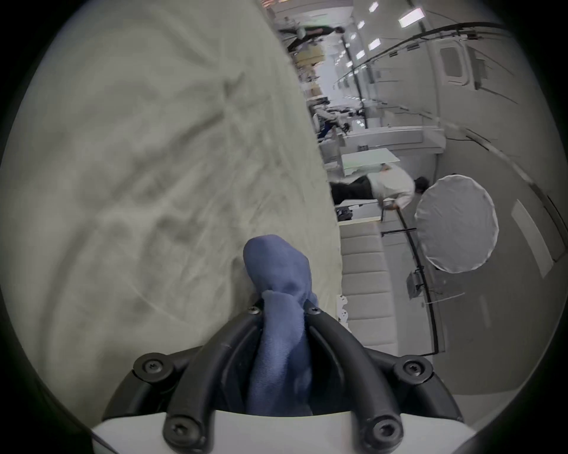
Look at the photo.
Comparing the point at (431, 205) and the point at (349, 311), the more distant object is the point at (431, 205).
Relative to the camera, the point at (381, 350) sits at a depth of 66.4 cm.
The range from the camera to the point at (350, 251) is 118.4 cm.
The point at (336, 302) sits 78.2 cm from the camera.
